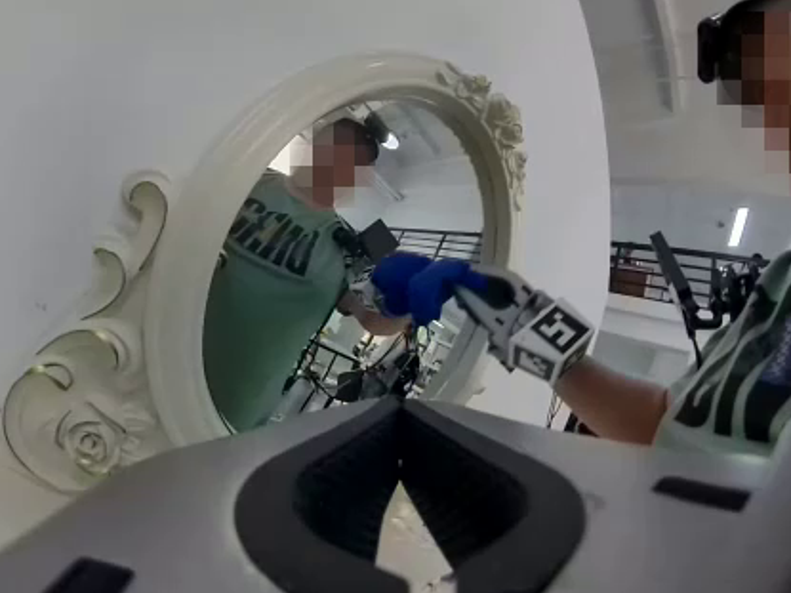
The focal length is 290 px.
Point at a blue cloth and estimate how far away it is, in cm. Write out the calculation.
Position in the image: (416, 286)
Edge pixels: (421, 325), (432, 259)
Size in pixels = √((432 − 421)² + (325 − 259)²) = 67 px
True size ≈ 9.3 cm
Depth = focal length × true size / size in pixels = 290 × 9.3 / 67 = 40.3 cm
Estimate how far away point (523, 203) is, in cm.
52.8
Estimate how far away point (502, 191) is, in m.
0.51
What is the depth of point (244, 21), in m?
0.22
